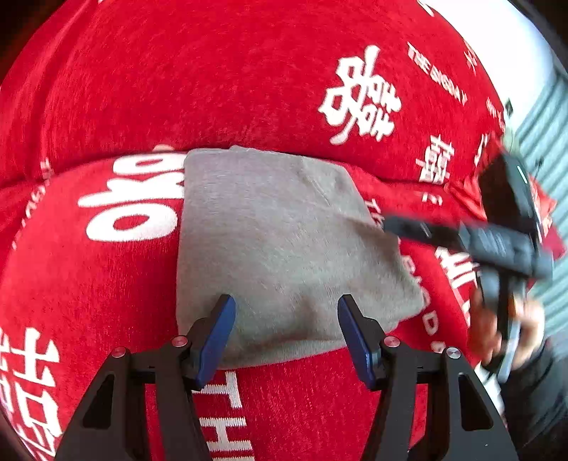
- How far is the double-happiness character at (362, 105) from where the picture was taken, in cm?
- About 31.6 cm.
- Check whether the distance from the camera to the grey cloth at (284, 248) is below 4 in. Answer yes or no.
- No.
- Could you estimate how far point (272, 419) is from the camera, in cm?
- About 12.9 cm.
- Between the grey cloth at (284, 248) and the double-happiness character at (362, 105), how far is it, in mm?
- About 318 mm.
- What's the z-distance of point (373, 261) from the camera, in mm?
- About 183 mm.
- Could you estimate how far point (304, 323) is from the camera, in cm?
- About 14.1 cm.
